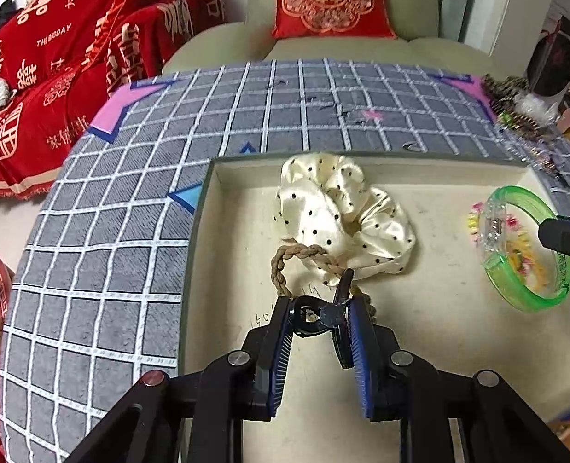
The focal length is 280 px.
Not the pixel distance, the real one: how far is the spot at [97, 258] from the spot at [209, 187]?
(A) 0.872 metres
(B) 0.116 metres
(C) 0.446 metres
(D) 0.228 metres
(B) 0.116 metres
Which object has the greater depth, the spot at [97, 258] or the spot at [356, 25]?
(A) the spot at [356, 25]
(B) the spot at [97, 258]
(A) the spot at [356, 25]
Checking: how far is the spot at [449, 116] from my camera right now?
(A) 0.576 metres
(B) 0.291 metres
(B) 0.291 metres
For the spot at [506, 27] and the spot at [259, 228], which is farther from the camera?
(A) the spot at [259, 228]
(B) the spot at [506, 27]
(B) the spot at [506, 27]
